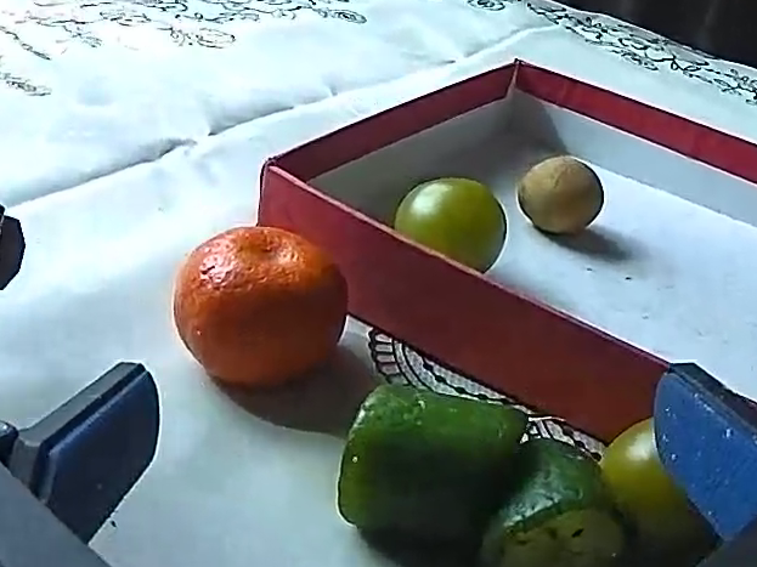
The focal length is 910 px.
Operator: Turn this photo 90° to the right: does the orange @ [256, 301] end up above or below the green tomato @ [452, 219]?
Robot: Above.
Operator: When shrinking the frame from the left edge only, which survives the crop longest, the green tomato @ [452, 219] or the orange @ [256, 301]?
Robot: The green tomato.
